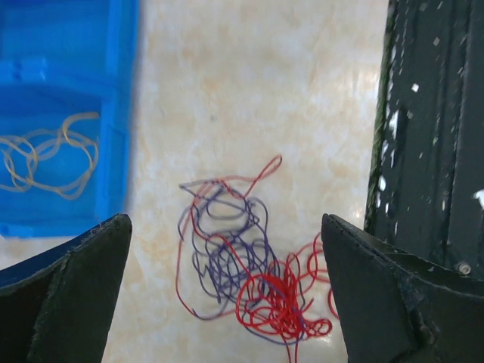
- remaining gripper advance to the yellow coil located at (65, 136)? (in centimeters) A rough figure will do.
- That'd be 22 centimeters.
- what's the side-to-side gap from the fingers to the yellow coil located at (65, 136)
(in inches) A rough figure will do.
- Roughly 8 inches to the left for the yellow coil located at (65, 136).
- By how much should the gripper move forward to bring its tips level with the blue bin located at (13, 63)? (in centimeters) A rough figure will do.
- 19 centimeters in the pointing direction.
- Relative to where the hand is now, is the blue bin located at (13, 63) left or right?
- Left, as far as I can tell.
